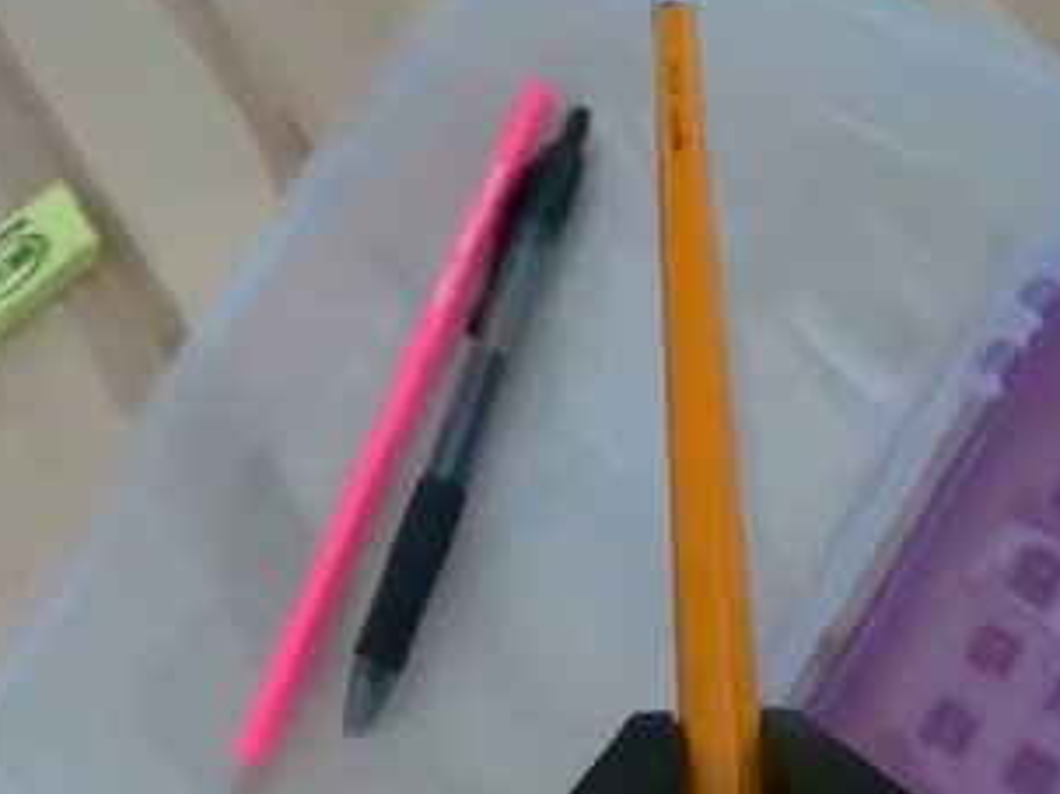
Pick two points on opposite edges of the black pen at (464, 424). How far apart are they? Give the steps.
Physical span ≈ 14.2 cm
Edges: (356, 732), (576, 108)
Span in the image = √((576 - 356)² + (732 - 108)²) = 662 px
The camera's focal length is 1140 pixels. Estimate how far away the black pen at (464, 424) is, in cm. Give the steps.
Depth = focal length · physical span / span in the image = 1140 · 14.2 / 662 = 24.5 cm
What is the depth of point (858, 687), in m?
0.216
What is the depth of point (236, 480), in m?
0.251
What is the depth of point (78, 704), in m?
0.247
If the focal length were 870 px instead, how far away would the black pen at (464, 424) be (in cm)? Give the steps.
Depth = focal length · physical span / span in the image = 870 · 14.2 / 662 = 18.7 cm
